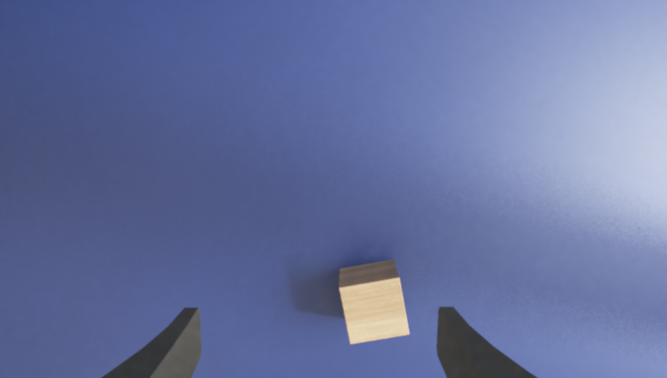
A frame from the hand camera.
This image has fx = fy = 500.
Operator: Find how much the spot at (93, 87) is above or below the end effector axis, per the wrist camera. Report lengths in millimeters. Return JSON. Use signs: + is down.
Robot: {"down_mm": -77}
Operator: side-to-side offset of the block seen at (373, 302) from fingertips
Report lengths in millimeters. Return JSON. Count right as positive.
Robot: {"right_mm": 28}
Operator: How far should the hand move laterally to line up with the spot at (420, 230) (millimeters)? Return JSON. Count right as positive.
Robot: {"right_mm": 58}
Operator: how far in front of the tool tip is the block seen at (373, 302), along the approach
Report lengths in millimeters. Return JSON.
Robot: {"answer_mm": 103}
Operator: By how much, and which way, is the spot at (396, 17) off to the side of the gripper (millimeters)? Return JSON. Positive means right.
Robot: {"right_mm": 42}
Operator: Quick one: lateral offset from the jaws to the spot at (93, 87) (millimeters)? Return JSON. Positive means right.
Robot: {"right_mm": -127}
